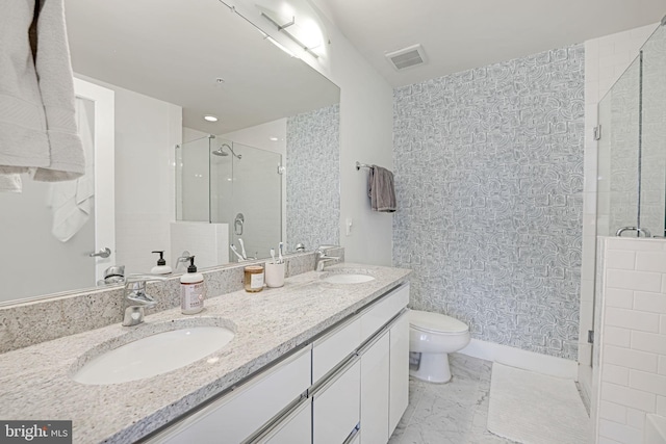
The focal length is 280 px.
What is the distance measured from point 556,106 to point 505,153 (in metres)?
0.45

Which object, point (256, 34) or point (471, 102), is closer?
point (256, 34)

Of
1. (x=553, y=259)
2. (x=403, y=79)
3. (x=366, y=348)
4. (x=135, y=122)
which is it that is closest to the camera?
(x=135, y=122)

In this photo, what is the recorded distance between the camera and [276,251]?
5.16 ft

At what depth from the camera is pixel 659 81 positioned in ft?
4.67

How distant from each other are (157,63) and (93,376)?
100cm

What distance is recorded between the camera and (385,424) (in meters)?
1.37

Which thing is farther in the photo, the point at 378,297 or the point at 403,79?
the point at 403,79

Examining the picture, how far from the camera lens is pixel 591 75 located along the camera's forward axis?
77.5 inches

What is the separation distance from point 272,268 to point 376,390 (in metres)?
0.73

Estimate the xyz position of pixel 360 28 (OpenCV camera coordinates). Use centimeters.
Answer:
(19, -133, 191)

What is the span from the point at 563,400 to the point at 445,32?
2572 mm

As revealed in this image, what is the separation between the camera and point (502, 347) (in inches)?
89.0

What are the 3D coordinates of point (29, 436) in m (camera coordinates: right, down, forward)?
(-0.46, 0.33, 0.42)

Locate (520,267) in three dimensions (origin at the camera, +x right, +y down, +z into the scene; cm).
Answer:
(148, 36, 220)

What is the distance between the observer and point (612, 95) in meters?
1.78

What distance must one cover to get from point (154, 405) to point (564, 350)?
2.64m

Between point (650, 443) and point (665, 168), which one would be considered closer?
point (650, 443)

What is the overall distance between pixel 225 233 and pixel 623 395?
1.86 metres

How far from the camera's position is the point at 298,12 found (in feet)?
5.07

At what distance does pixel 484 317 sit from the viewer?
7.67 feet

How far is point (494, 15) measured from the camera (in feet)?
5.76

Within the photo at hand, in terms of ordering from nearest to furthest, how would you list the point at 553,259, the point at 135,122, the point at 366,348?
the point at 135,122 → the point at 366,348 → the point at 553,259
